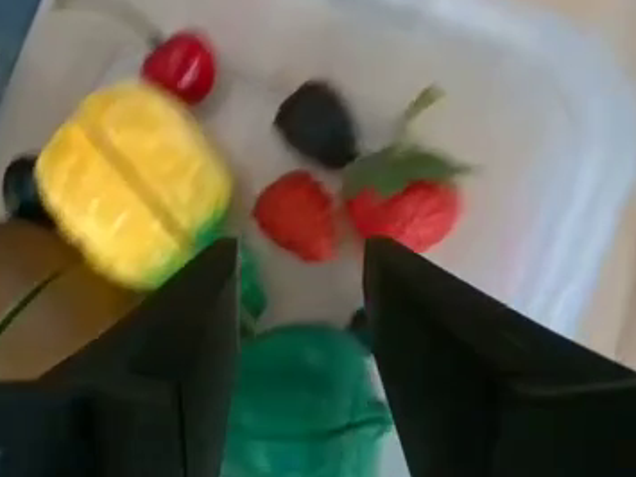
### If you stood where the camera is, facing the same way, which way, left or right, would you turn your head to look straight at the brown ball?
left

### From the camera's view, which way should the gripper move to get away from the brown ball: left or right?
right

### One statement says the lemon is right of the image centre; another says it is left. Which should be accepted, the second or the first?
the second

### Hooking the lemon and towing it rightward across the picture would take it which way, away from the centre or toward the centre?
toward the centre

